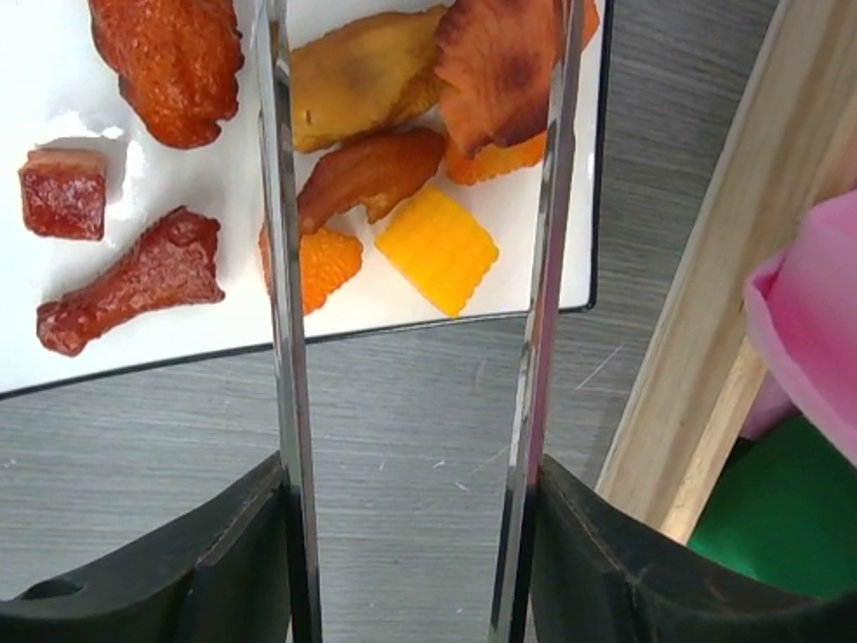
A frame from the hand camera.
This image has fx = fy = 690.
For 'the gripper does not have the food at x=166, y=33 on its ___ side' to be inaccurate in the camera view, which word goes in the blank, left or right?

left

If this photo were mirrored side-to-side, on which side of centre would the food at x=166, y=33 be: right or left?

right

